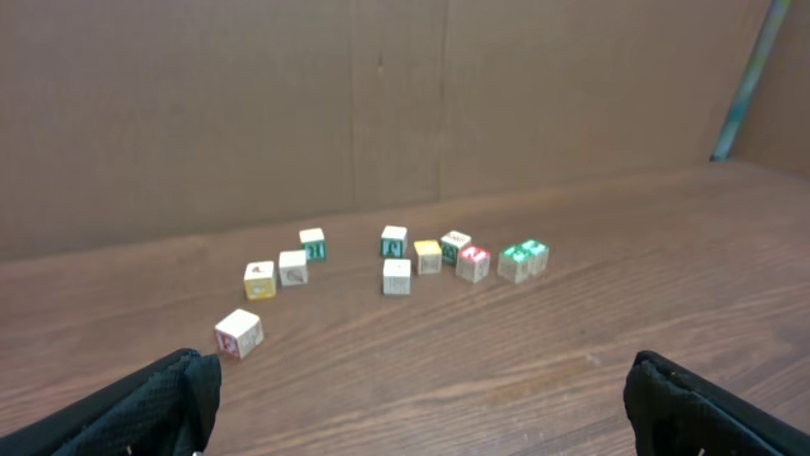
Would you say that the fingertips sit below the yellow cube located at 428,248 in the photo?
yes
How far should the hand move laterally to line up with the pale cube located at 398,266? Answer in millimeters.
10 mm left
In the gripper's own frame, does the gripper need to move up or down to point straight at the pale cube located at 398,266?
down
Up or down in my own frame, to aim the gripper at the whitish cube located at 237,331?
down
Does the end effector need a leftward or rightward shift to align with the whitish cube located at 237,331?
left
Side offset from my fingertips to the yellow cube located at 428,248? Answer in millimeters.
27 mm right
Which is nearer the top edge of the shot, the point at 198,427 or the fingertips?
the fingertips
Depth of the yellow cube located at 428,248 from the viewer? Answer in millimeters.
about 508 mm
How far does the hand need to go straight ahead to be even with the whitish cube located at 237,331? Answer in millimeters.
about 223 mm
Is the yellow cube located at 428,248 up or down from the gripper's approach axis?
down
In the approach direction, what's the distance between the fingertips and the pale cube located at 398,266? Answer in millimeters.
about 334 mm
